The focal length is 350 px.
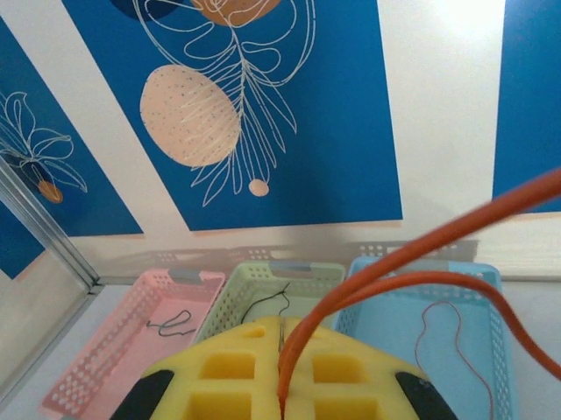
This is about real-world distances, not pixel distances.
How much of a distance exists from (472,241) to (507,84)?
0.820 ft

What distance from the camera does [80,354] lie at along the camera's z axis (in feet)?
1.91

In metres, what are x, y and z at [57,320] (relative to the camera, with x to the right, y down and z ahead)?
(-0.551, 0.276, 0.848)

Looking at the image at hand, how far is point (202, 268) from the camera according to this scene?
0.78 m

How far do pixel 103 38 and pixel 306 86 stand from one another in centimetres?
30.5

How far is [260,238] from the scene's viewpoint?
0.67 meters

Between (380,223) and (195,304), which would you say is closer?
(380,223)

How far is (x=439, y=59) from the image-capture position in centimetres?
39.9

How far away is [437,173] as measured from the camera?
0.49m

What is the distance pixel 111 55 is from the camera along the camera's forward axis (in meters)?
0.51

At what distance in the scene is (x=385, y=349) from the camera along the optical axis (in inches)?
20.26

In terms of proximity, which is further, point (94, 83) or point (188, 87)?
point (94, 83)

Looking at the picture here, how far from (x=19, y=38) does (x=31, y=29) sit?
0.03m

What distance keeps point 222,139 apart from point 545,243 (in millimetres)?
518

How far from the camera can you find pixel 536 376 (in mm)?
436

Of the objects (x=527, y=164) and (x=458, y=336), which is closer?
(x=527, y=164)

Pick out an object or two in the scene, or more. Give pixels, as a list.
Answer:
- looping orange wire (414, 278)

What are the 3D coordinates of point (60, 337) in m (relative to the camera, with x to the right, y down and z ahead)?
(-0.499, 0.292, 0.781)
